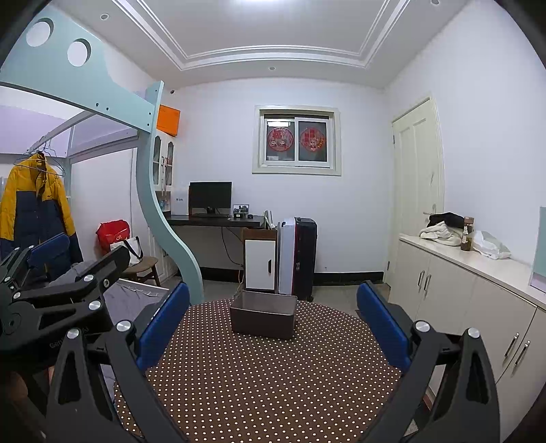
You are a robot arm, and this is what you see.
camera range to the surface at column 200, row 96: 2.270 metres
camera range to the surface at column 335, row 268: 2.427 metres
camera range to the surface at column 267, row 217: 2.111 metres
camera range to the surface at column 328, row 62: 1.781 metres
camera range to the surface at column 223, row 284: 2.314 metres
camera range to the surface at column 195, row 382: 0.266 metres
